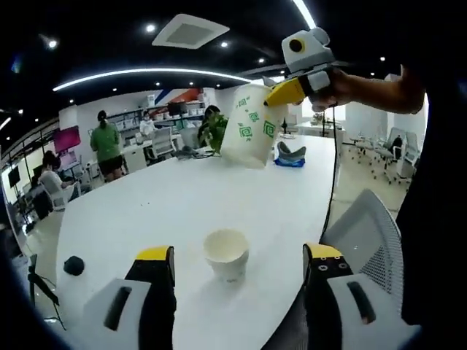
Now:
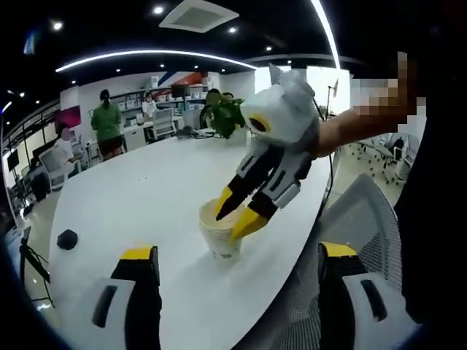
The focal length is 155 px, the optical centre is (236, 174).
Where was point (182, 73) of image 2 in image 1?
[178, 90]
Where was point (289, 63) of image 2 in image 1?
[282, 73]
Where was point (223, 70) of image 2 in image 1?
[218, 85]
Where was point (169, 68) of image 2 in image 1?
[165, 86]
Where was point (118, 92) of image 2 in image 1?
[116, 112]
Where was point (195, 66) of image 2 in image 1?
[191, 83]
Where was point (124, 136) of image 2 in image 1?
[124, 156]
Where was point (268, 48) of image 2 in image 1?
[261, 60]
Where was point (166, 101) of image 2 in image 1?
[164, 119]
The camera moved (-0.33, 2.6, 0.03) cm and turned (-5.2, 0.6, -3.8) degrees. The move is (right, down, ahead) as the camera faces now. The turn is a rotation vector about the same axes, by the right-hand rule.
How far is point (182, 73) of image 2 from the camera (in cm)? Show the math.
Same point in image 1: (178, 90)
Lens distortion: too large to triangulate
Estimated depth ≈ 497.4 cm
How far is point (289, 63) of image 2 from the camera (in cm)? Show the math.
Same point in image 1: (282, 73)
Lens distortion: too large to triangulate
Estimated depth ≈ 438.8 cm
